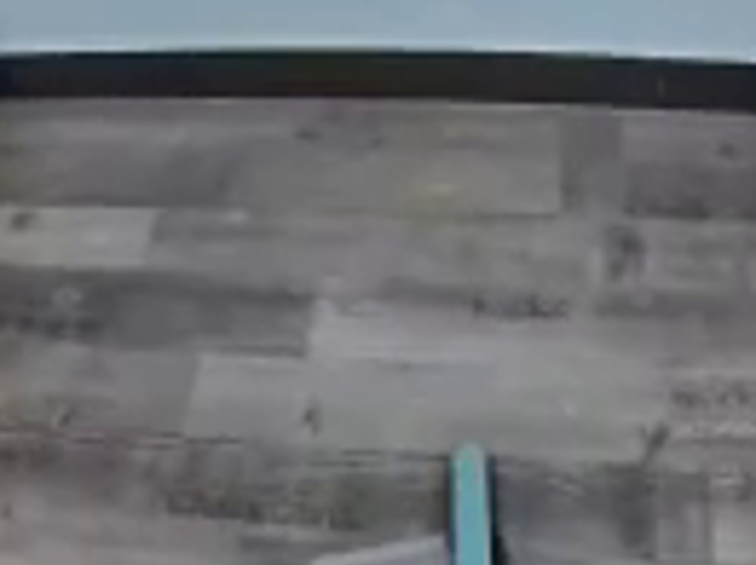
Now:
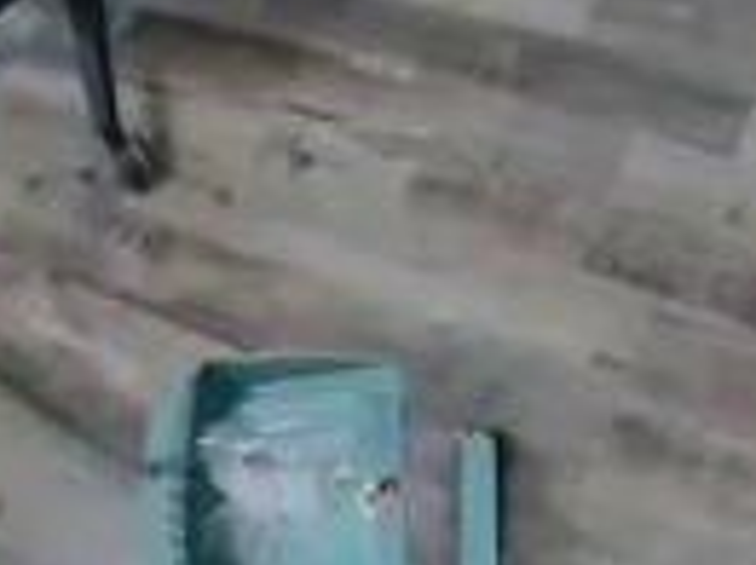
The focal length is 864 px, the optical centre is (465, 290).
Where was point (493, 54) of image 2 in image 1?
[56, 303]
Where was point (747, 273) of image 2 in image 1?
[332, 476]
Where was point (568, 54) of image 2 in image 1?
[131, 286]
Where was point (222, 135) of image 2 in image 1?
out of view
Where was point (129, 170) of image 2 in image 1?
out of view
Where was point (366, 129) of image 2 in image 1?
out of view
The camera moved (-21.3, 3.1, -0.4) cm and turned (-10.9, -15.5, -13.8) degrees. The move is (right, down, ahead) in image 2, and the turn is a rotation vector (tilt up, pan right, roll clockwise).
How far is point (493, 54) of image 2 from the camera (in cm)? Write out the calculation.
In image 1: (56, 303)
Lens distortion: too large to triangulate
Depth by eye ≈ 103.3 cm
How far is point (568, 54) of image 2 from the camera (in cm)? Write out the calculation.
In image 1: (131, 286)
Lens distortion: too large to triangulate
Depth by eye ≈ 101.7 cm
